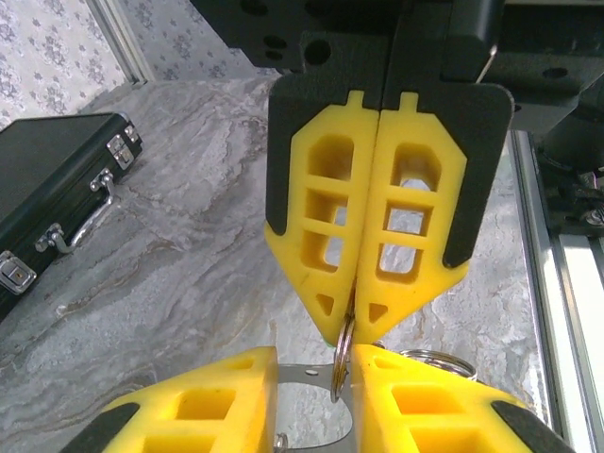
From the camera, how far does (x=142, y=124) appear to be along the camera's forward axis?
60.7 cm

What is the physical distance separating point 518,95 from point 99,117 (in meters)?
0.518

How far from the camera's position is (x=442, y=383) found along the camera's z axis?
71 millimetres

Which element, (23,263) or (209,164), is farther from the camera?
(209,164)

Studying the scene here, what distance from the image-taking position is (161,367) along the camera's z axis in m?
0.299

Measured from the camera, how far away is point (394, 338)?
283mm

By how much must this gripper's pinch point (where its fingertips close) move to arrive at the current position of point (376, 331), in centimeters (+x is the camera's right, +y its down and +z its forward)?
(1.7, -0.8, 0.3)

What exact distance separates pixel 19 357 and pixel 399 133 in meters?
0.398

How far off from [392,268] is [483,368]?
0.105 metres

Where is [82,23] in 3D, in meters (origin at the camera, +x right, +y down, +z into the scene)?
(-0.428, -0.390, 0.699)

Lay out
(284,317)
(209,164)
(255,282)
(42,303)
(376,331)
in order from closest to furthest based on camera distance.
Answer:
1. (376,331)
2. (284,317)
3. (255,282)
4. (42,303)
5. (209,164)

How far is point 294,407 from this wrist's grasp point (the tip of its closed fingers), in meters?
0.191

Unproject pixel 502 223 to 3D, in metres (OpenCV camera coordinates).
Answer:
(0.182, -0.004, 0.341)

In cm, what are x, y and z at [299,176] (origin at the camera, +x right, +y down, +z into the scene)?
(-0.2, -1.2, 9.0)

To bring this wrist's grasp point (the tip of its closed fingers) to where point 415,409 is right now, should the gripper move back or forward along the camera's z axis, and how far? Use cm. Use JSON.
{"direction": "back", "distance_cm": 2.1}

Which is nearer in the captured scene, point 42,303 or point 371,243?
point 371,243

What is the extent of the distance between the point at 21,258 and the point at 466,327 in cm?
41.5

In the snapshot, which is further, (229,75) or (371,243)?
(229,75)

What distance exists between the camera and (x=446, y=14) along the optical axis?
7.3cm

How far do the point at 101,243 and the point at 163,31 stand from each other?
527mm

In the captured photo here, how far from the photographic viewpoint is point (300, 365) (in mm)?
272

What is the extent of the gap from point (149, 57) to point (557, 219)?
2.668 feet

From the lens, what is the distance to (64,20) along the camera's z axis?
2.179 ft

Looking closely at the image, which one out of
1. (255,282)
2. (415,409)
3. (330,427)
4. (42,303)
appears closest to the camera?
(415,409)

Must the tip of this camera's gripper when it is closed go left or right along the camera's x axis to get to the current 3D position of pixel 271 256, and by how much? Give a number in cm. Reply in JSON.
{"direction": "left", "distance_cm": 3.6}

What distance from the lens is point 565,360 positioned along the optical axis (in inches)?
9.90

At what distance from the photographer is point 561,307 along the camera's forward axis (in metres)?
0.277
